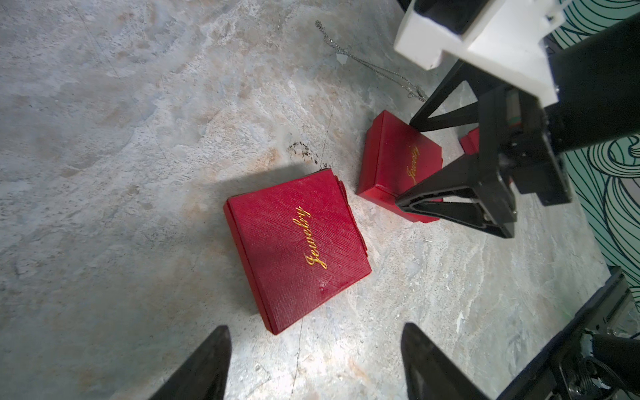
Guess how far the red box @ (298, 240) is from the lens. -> around 0.156 metres
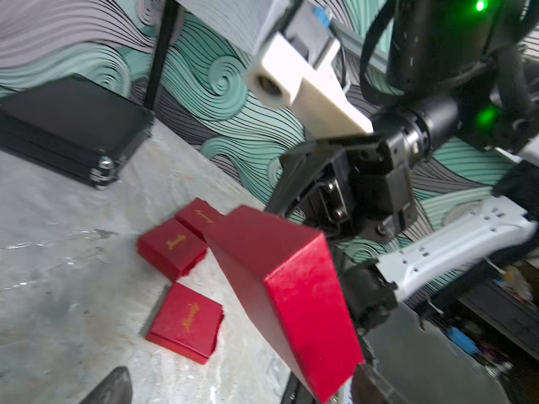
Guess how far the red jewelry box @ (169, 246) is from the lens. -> around 0.402 metres
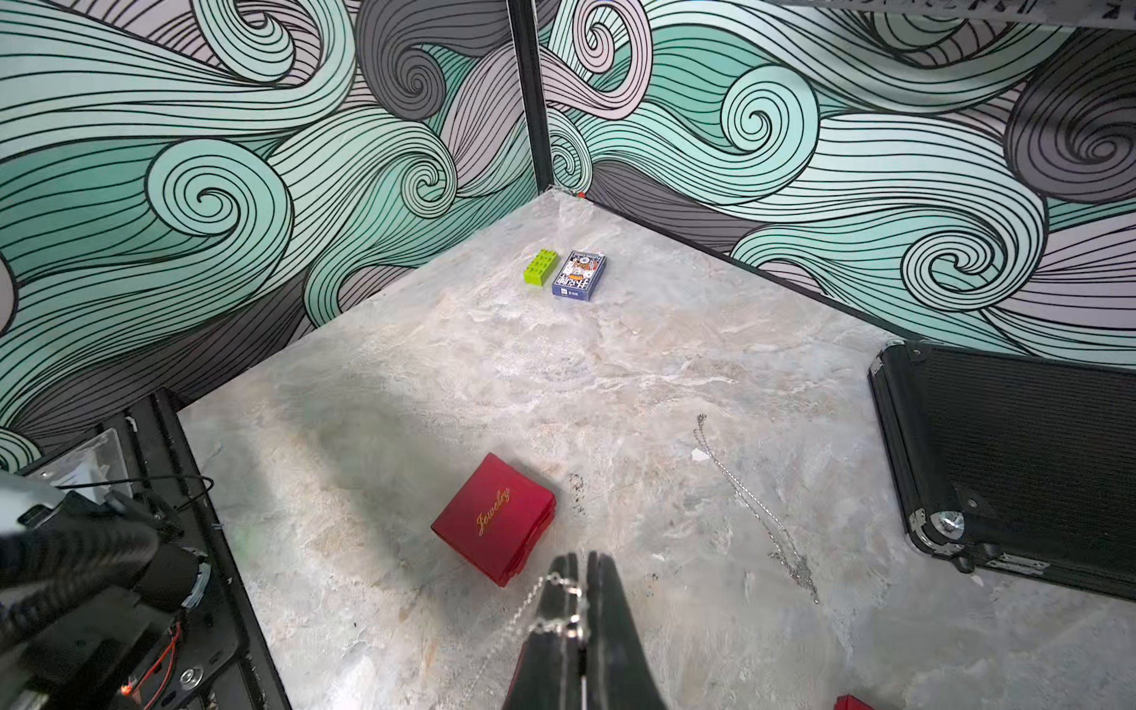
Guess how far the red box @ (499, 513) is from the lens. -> around 0.376 metres
